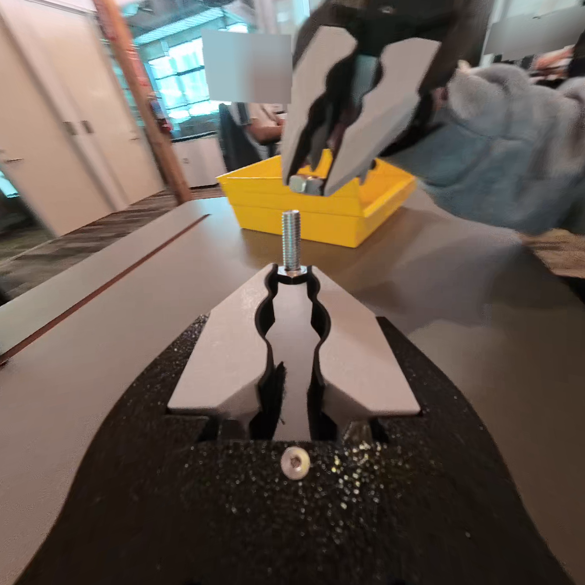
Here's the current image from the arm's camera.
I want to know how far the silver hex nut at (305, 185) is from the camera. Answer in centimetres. 11.5 centimetres
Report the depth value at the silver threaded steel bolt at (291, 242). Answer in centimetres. 12.7 centimetres
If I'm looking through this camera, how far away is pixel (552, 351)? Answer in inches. 7.3 inches
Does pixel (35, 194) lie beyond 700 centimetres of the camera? no
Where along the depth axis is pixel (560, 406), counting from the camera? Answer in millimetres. 156 millimetres
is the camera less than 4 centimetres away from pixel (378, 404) no
